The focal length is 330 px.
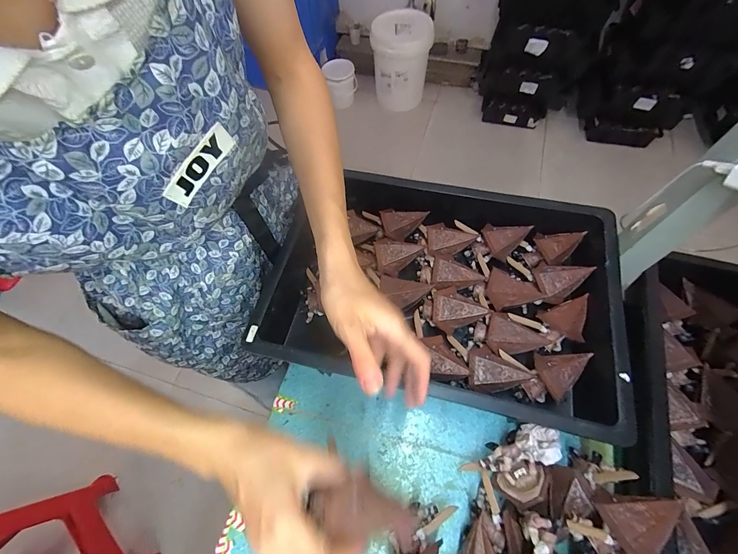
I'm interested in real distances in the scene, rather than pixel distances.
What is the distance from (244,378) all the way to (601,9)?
166.0cm

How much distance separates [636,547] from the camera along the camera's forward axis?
298 millimetres

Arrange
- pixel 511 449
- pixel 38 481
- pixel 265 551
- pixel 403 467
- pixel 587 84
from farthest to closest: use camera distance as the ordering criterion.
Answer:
pixel 587 84
pixel 38 481
pixel 403 467
pixel 511 449
pixel 265 551

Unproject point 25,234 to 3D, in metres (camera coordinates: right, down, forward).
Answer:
(-0.207, -0.026, 0.200)

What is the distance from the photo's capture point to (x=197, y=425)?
264 mm

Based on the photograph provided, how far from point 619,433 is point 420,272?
0.298 metres

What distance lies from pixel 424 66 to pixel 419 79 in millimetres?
57

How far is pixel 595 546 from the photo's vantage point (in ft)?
1.054

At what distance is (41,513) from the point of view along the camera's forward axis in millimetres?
805

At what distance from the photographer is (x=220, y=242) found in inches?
15.57

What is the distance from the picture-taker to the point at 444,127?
5.575 ft

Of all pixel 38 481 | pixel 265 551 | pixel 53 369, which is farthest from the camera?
pixel 38 481

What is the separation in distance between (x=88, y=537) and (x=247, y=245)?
97.7 centimetres

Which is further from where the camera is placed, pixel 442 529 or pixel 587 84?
pixel 587 84

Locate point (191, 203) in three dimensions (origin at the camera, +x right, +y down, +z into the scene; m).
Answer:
(-0.142, -0.059, 0.265)

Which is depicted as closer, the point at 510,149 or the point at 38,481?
the point at 38,481

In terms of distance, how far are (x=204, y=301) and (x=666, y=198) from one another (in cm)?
56.6

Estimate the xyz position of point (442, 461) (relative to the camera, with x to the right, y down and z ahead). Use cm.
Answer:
(9.3, 23.5, 42.2)

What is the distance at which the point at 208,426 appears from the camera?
0.870 ft

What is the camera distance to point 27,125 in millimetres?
169

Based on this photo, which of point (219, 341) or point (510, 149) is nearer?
point (219, 341)

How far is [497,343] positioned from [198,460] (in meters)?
0.354

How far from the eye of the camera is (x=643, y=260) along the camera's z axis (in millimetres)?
456
